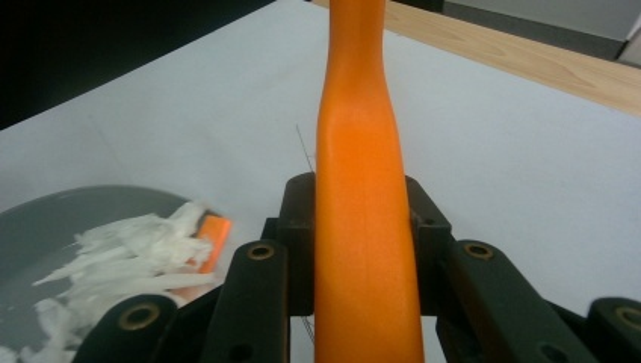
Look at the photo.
Say whether point 168,135 is located less than 60 centimetres from the camera that shot this.
Yes
Say whether point 315,298 is located less than 3.4 centimetres from the camera that shot this.
No
Say whether point 427,182 is located less than 10 centimetres from the camera that shot this.
No
Say whether point 97,18 is located less than 19 centimetres from the camera that shot this.
No
